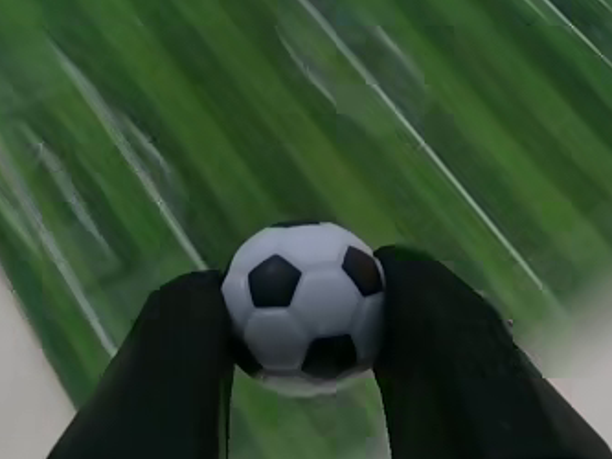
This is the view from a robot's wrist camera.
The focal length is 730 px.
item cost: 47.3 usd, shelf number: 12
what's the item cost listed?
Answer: the item cost is 47.3 usd.
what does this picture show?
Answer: a black and white soccer ball sits between two dark gripper fingers above a green surface with stripes and white lines.
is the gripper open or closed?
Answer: partly open, around a ball
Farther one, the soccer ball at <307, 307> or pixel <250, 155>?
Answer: Pixel <250, 155>.
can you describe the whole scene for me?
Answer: two dark gripper fingers reach in from the bottom of the view with a black and white soccer ball between them. behind them is a green striped surface with white lines running diagonally, a bit like a playing field. pale areas show at the lower left and right edges.
